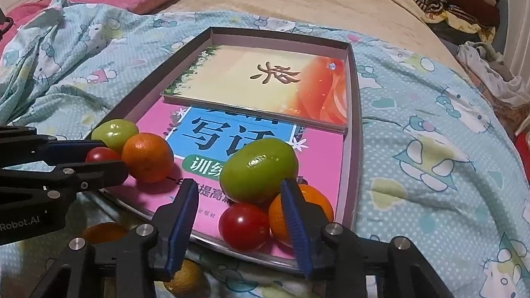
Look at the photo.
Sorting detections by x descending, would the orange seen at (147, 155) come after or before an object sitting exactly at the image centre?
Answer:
after
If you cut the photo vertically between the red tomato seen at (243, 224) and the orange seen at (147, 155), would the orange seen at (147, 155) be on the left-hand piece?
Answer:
yes
